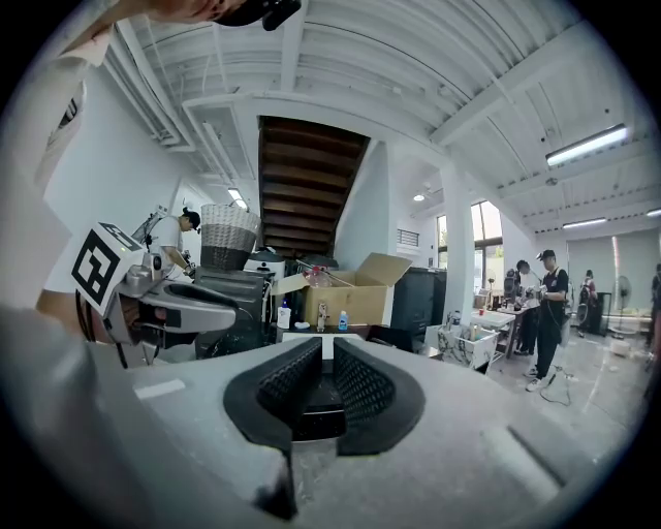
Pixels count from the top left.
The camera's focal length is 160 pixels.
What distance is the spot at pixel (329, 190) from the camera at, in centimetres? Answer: It's 214.0 centimetres away.
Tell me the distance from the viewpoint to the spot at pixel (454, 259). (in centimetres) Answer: About 140.9 centimetres from the camera.
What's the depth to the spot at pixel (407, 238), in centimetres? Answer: About 385.5 centimetres from the camera.
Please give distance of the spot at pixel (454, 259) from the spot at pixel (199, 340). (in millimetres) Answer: approx 2427 millimetres
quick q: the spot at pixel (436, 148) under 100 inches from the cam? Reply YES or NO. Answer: YES
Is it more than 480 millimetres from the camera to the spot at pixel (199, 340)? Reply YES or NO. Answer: YES
